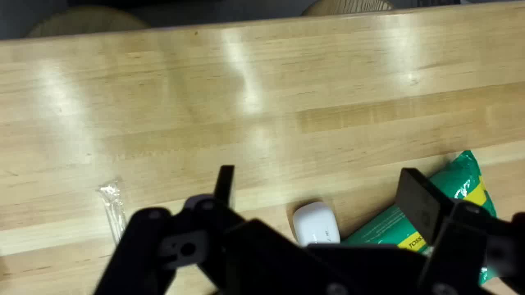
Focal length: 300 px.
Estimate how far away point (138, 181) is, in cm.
31.5
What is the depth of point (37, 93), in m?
0.283
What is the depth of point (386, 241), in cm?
33.1
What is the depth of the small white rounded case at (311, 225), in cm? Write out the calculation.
Physical size ≈ 4.7 cm
Opposite edges: (295, 229), (336, 220)
Size in pixels = √((336 − 295)² + (229 − 220)²) = 42 px
Distance = focal length × physical size ÷ size in pixels = 300 × 4.7 ÷ 42 = 33.6 cm
